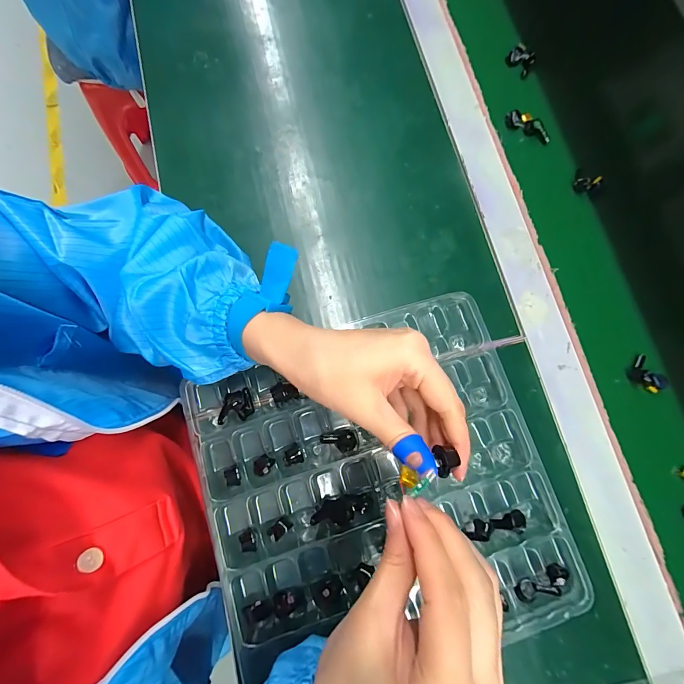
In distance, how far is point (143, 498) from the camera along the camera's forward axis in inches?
8.51

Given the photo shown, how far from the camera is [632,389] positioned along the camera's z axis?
617mm

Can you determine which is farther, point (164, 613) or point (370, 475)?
point (370, 475)

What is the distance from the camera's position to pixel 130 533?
0.670 ft

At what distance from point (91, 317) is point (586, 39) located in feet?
2.59

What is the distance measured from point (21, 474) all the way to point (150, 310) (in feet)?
0.34

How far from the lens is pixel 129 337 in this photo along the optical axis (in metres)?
0.25

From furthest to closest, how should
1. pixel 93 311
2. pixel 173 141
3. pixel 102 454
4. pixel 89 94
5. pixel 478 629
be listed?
pixel 89 94
pixel 173 141
pixel 93 311
pixel 102 454
pixel 478 629

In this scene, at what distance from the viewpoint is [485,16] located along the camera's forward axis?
0.48 metres

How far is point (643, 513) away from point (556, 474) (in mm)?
79

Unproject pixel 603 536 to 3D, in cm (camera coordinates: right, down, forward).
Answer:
(21.6, 16.1, 28.5)

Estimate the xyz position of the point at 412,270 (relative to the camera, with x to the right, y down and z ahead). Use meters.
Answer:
(0.067, -0.068, 0.328)

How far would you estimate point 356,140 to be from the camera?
0.36 meters

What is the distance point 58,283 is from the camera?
0.728 ft

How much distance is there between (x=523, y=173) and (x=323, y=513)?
419mm

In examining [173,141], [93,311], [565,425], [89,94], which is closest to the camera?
[93,311]

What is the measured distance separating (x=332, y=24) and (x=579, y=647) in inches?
24.84

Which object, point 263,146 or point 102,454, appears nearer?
point 102,454

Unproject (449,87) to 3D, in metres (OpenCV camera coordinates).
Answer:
(0.113, -0.269, 0.365)

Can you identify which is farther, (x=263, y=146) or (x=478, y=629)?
(x=263, y=146)

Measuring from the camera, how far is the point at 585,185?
35.8 cm

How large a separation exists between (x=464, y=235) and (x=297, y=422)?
0.769 feet

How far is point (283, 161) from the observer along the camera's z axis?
0.35 metres
